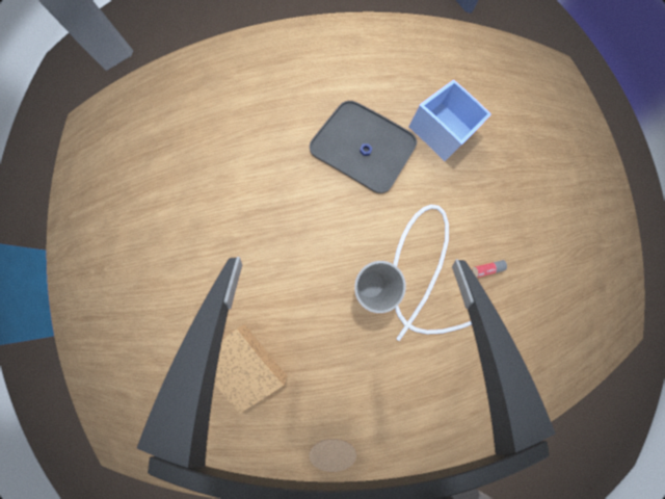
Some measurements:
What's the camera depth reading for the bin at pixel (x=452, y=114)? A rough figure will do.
Approximately 45 cm
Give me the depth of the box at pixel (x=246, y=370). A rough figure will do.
Approximately 36 cm
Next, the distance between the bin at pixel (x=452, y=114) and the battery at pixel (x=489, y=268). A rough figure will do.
Approximately 32 cm
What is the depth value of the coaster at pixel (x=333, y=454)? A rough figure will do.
Approximately 38 cm
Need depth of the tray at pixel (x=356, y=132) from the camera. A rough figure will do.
Approximately 44 cm
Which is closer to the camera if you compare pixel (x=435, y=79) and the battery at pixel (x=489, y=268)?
The battery at pixel (x=489, y=268)
